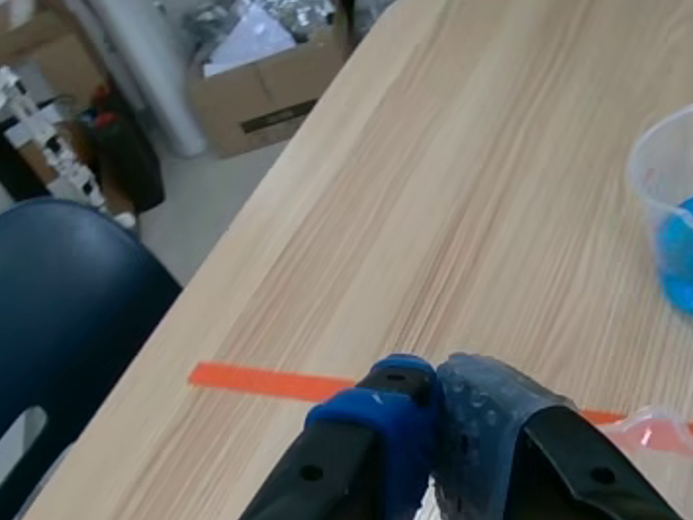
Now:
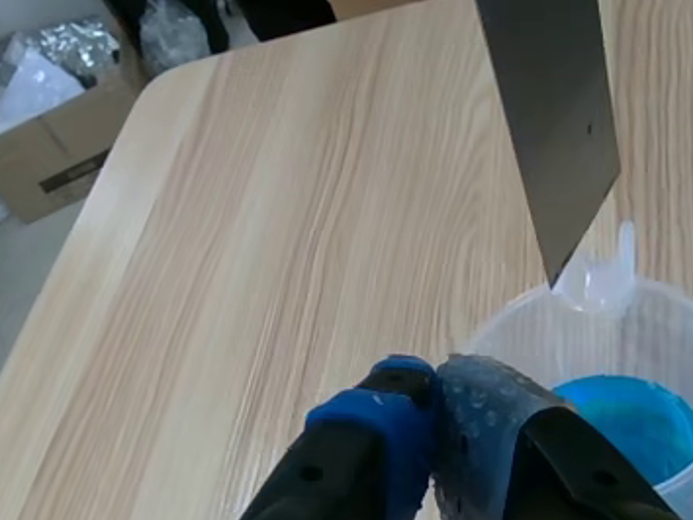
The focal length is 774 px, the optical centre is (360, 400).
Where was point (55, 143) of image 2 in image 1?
[262, 89]
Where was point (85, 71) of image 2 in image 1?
[299, 29]
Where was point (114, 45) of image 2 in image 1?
[330, 8]
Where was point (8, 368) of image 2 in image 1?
[262, 188]
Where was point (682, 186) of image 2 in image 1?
out of view
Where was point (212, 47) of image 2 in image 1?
hidden
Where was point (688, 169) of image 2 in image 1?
out of view
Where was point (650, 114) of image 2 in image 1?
out of view
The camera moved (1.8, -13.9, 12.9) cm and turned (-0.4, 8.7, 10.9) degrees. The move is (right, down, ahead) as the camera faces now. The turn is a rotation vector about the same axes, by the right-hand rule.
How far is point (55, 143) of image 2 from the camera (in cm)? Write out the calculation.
Match in image 1: (262, 89)
Lens distortion: small
Corrected for the turn = (262, 89) rotated by (0.4, -8.7, -10.9) degrees = (79, 107)
Shift in y = 107 - 143 = -36 px
Pixels from centre = 107 - 400 = -293 px
Depth = (focal length * move down - pixels from centre * move ahead) / shift = (774 * (-13.9) - (-293) * 12.9) / (-36) = (-10758.6 - (-3779.7)) / (-36) = -6978.9 / (-36) = 193.9 cm
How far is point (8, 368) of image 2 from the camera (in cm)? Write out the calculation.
Match in image 1: (262, 188)
Lens distortion: small
Corrected for the turn = (262, 188) rotated by (0.4, -8.7, -10.9) degrees = (99, 209)
Shift in y = 209 - 368 = -159 px
Pixels from centre = 209 - 400 = -191 px
Depth = (focal length * move down - pixels from centre * move ahead) / shift = (774 * (-13.9) - (-191) * 12.9) / (-159) = (-10758.6 - (-2463.9)) / (-159) = -8294.7 / (-159) = 52.2 cm
